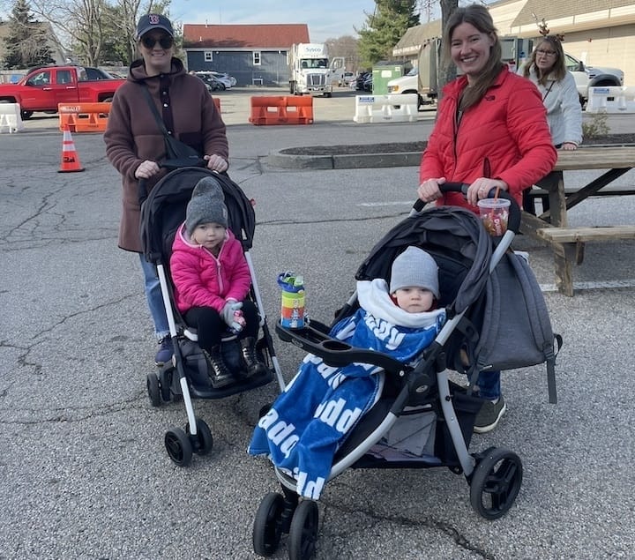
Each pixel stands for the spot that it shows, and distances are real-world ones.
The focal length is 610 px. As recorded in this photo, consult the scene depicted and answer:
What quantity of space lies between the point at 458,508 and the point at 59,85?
941 inches

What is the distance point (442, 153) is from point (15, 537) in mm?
2705

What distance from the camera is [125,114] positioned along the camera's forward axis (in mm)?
3699

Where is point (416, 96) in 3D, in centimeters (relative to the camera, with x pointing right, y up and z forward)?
(340, 628, 2105)

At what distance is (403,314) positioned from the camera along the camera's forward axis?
2.56 meters

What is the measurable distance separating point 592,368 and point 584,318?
0.84 meters

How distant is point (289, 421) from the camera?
2.56 metres

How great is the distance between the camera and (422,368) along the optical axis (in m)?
2.40

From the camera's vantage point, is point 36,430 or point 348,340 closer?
point 348,340

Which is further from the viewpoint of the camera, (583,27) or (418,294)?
(583,27)

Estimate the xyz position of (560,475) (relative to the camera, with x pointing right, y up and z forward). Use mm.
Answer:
(1165, -939, 2945)

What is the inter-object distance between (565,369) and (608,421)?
24.5 inches

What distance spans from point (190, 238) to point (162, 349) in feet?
2.82

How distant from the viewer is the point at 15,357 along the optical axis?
4.30 meters

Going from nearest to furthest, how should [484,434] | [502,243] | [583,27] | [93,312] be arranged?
[502,243], [484,434], [93,312], [583,27]

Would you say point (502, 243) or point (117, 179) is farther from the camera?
point (117, 179)

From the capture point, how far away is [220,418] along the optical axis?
350 centimetres

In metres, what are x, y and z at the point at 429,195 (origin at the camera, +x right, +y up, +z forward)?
(0.54, 0.41, 2.98)

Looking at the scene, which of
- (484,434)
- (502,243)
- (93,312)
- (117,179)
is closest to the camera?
(502,243)

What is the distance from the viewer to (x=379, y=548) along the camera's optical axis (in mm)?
2502

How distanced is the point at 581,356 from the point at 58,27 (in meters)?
39.6

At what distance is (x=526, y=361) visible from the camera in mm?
2602

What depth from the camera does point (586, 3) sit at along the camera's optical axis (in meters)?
31.7
